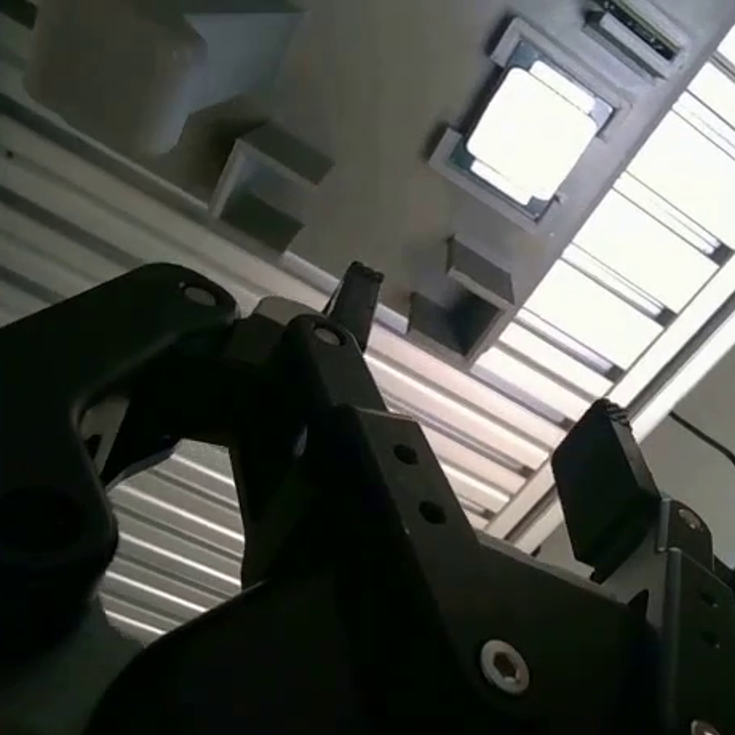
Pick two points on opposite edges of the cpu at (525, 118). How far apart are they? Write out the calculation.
Physical span ≈ 5.3 cm
Endpoints: (481, 181), (562, 68)
Span in pixels = sqrt((562 - 481)^2 + (181 - 68)^2) = 139 px
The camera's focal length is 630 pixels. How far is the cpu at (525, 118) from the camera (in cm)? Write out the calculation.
Depth = focal length * physical span / span in pixels = 630 * 5.3 / 139 = 24.0 cm
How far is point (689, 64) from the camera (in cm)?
25.1
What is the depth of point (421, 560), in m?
0.069
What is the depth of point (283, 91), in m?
0.258
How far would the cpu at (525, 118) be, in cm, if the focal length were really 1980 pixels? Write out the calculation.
Depth = focal length * physical span / span in pixels = 1980 * 5.3 / 139 = 75.5 cm
